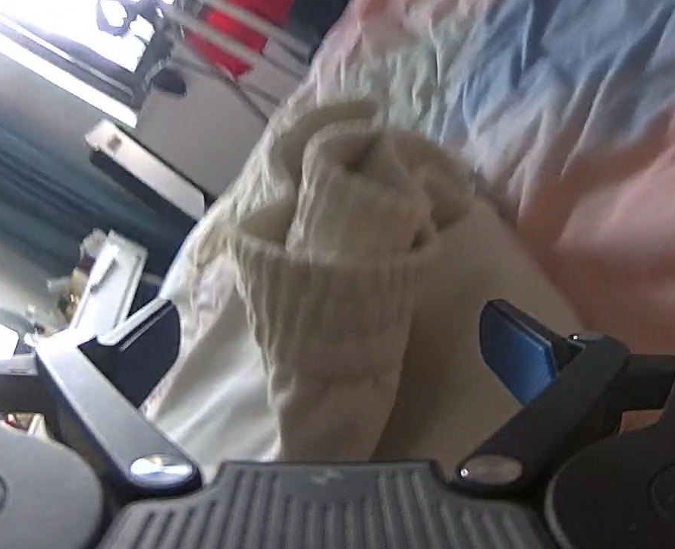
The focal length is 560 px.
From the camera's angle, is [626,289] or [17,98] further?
[17,98]

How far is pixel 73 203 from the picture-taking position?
2.027m

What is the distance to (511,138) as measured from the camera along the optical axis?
30.6 centimetres

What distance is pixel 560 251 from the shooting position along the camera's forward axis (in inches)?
9.75

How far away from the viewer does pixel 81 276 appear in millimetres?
1977

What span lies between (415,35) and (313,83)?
0.661 feet

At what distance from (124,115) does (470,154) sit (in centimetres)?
190.2

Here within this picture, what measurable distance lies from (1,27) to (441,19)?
77.74 inches

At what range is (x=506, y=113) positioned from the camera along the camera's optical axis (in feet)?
1.072

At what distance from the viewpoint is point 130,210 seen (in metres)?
2.063

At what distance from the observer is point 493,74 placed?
36.0 cm

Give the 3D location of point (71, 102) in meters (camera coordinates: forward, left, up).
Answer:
(1.879, 0.999, 0.613)

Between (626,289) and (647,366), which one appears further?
(626,289)

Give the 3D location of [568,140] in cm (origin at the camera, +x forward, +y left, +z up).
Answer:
(26.0, -11.6, 6.3)

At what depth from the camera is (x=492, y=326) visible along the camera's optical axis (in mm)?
126

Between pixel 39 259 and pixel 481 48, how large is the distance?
2244 millimetres

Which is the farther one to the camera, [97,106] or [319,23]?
[97,106]
